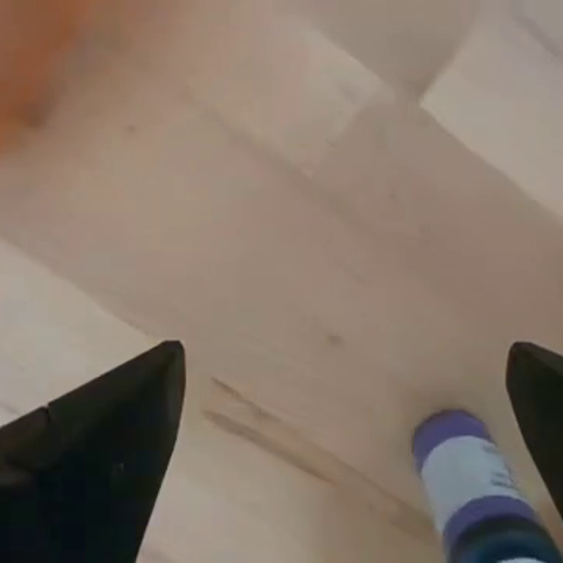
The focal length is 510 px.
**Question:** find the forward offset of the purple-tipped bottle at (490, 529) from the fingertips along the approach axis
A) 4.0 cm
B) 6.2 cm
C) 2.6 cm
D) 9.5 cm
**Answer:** C)

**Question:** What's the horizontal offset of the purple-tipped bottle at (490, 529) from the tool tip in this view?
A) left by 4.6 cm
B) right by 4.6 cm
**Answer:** B)

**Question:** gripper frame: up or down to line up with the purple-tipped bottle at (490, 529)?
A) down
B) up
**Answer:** A)

